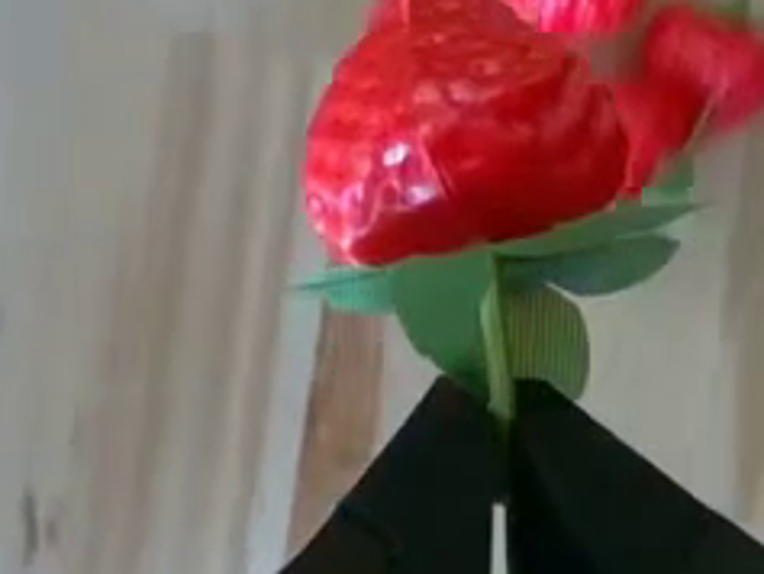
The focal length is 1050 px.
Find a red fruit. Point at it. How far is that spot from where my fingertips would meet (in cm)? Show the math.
Where the fingertips would meet: pixel (487, 444), depth ≈ 11.0 cm
Red fruit: pixel (465, 143), depth ≈ 9.4 cm
Ahead = object depth - fingertip depth = 9.4 - 11.0 = -1.6 cm
Right of the fingertips ≈ -0.3 cm
Down from the fingertips ≈ -3.0 cm
Straight-line distance = sqrt(ahead^2 + right^2 + down^2) = sqrt((-1.6)^2 + (-0.3)^2 + (-3.0)^2) = 3.4 cm
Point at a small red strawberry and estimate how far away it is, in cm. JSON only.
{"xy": [659, 108], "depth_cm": 21.7}
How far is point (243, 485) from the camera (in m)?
0.215
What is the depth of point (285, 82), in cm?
21.9
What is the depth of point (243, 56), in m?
0.217
